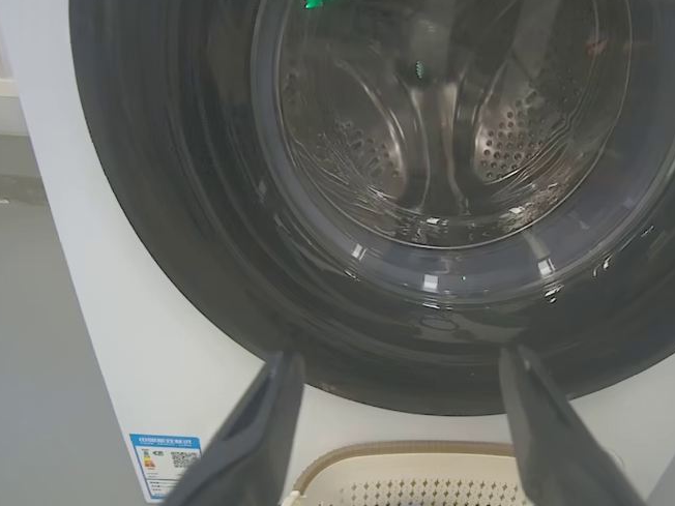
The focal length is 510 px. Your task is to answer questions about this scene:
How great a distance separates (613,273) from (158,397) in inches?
15.65

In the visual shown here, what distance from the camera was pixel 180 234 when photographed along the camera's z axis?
357 mm

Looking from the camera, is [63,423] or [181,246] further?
[63,423]

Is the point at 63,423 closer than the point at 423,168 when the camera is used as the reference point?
No

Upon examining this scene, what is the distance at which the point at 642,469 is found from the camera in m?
0.51

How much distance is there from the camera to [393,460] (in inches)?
19.28

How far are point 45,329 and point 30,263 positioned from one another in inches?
6.76

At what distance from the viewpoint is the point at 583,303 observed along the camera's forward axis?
36.9 cm

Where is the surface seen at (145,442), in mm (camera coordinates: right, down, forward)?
(-181, 181, 509)

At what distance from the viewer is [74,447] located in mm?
642

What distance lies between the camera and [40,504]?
57.8 centimetres

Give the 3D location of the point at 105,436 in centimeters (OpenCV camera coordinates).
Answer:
(-28.0, 22.3, 65.5)

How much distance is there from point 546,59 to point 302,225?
8.36 inches

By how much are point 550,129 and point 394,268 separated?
0.17 m

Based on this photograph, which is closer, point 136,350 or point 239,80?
point 239,80

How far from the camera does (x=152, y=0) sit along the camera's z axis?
0.29 m

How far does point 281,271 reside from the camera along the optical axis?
37.7cm
